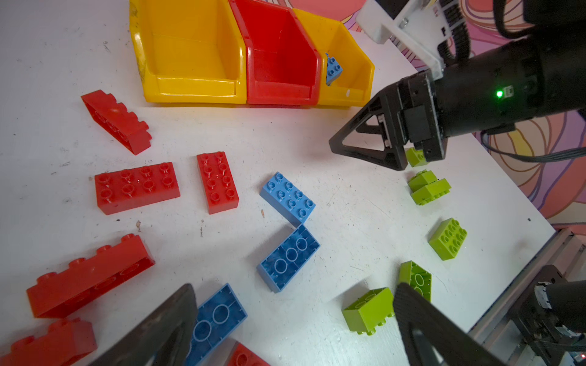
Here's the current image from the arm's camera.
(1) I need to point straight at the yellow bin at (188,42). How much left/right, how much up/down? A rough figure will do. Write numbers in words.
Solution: Eighteen centimetres left / thirteen centimetres up.
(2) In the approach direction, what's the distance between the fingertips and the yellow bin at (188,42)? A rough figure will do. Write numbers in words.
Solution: Thirty-five centimetres.
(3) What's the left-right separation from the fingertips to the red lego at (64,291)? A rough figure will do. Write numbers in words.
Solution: Fifteen centimetres left.
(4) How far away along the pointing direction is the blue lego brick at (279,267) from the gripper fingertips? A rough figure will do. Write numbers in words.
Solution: Nine centimetres.
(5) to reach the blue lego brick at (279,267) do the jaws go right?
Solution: No.
